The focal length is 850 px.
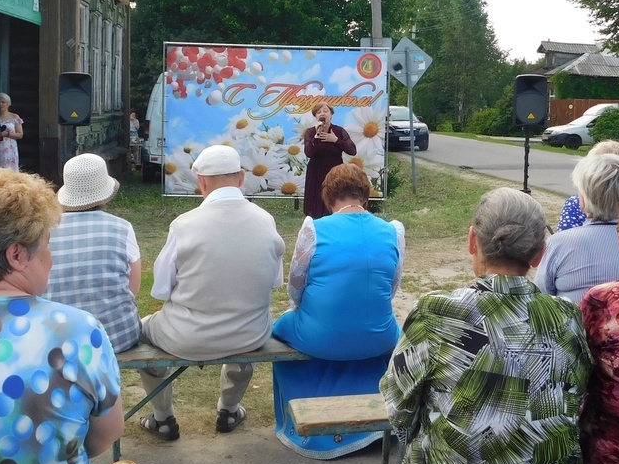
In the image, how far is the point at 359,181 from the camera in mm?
4019

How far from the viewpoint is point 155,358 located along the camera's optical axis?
3775mm

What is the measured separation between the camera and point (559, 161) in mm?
21900

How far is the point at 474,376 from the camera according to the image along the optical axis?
2.28 metres

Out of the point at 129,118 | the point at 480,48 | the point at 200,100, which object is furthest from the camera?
the point at 480,48

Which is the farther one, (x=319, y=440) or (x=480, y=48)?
(x=480, y=48)

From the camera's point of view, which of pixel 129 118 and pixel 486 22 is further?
pixel 486 22

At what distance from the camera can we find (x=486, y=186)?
49.8 ft

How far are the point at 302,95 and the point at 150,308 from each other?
6.18 m

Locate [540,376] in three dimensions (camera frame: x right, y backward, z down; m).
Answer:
(0.60, -2.29, 0.37)

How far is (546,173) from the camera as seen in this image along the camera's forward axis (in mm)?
18506

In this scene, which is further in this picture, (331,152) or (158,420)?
(331,152)

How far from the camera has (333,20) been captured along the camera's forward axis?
26.0 metres

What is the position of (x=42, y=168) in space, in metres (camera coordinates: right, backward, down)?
(-3.86, -12.14, -0.92)

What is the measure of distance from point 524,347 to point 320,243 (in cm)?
160

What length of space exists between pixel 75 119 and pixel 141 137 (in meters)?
9.94

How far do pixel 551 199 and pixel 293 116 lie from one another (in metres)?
4.54

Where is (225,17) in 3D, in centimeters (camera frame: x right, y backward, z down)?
(-262, -2597, -669)

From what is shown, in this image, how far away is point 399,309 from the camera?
6.62 m

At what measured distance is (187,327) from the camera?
12.4 feet

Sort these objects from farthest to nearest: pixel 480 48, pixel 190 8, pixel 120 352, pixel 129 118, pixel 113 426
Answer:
1. pixel 480 48
2. pixel 190 8
3. pixel 129 118
4. pixel 120 352
5. pixel 113 426

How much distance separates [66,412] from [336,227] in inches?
80.0

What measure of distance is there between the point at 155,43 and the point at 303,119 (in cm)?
1508
